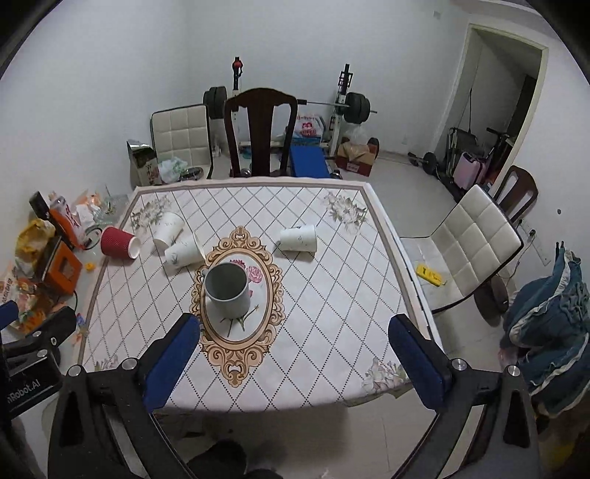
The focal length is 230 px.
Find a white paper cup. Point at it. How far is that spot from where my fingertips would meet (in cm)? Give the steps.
Where the fingertips would meet: at (295, 313), depth ~ 12.9 cm
White paper cup: at (302, 238), depth ~ 54.2 cm
Ahead = object depth - fingertip depth = 54.2 - 12.9 = 41.3 cm
Right of the fingertips ~ 2.0 cm
Down from the fingertips ~ -6.6 cm
Distance = sqrt(ahead**2 + right**2 + down**2) = sqrt(41.3**2 + 2.0**2 + (-6.6)**2) = 41.9 cm
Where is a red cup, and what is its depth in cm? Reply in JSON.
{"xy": [117, 243], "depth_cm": 47.2}
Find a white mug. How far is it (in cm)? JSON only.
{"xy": [226, 282], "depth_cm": 43.8}
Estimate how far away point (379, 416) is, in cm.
87.0
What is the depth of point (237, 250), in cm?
57.4
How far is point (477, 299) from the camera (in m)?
1.32
